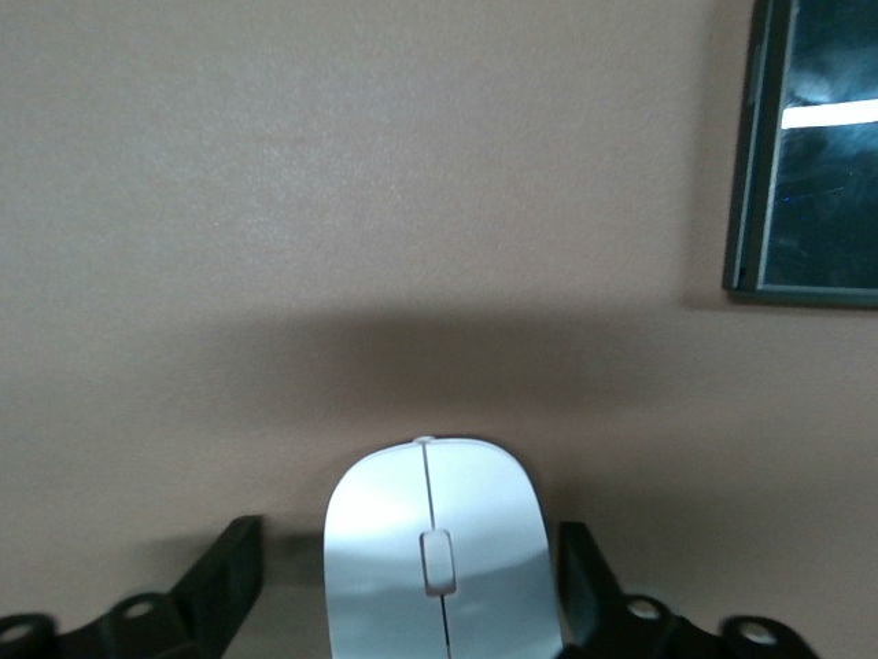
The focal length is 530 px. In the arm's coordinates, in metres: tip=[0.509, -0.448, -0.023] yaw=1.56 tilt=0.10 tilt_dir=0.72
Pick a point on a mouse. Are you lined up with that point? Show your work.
Mouse: pixel (436, 563)
Spot straight below the gripper: (409, 536)
Gap right in the image ≈ 0.007 m
Gap up in the image ≈ 0.009 m (measured in the arm's xy plane; from this camera angle, the point appears below the landing spot)
Image right, in the arm's axes = (cos(yaw), sin(yaw)) = (cos(1.56), sin(1.56)) = (0.011, 1.000)
Image up, in the arm's axes = (-sin(yaw), cos(yaw)) = (-1.000, 0.011)
Move = gap right × image right + gap up × image up = 0.007 × (0.011, 1.000) + 0.009 × (-1.000, 0.011) = (-0.009, 0.007) m
Goal = tip + move = (0.509, -0.448) + (-0.009, 0.007) = (0.500, -0.441) m
Length of the move = √((-0.009)² + 0.007²) = 0.011 m
Lined up (within 0.02 m)? 0.011 < 0.02, so yes
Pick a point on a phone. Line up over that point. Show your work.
Phone: pixel (803, 227)
Spot straight below the gripper: (409, 536)
Gap right in the image ≈ 0.102 m
Gap up in the image ≈ 0.092 m
Image right, in the arm's axes = (cos(yaw), sin(yaw)) = (cos(1.56), sin(1.56)) = (0.011, 1.000)
Image up, in the arm's axes = (-sin(yaw), cos(yaw)) = (-1.000, 0.011)
Move = gap right × image right + gap up × image up = 0.102 × (0.011, 1.000) + 0.092 × (-1.000, 0.011) = (-0.091, 0.103) m
Goal = tip + move = (0.509, -0.448) + (-0.091, 0.103) = (0.418, -0.345) m
Length of the move = √((-0.091)² + 0.103²) = 0.137 m
Lined up before the move (within 0.02 m)? 0.137 ≥ 0.02, so no
